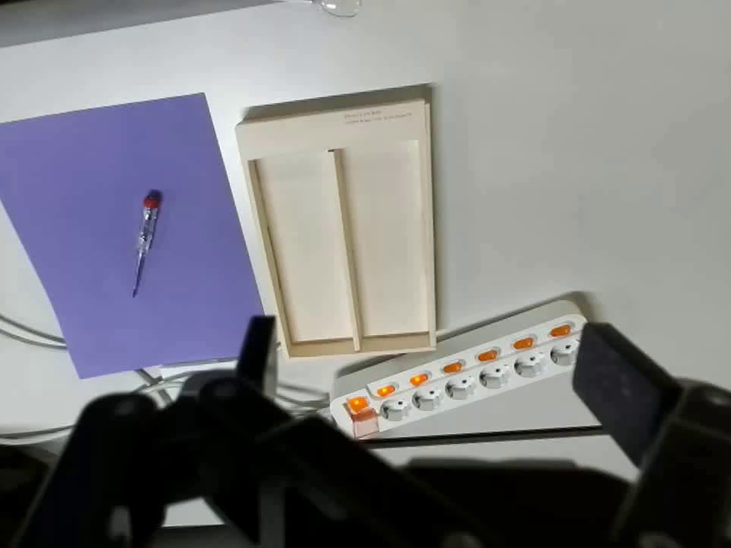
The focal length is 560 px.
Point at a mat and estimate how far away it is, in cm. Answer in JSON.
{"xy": [64, 199], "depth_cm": 61.5}
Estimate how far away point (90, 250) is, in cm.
64.6
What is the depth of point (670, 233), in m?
0.595
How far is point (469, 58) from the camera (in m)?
0.516
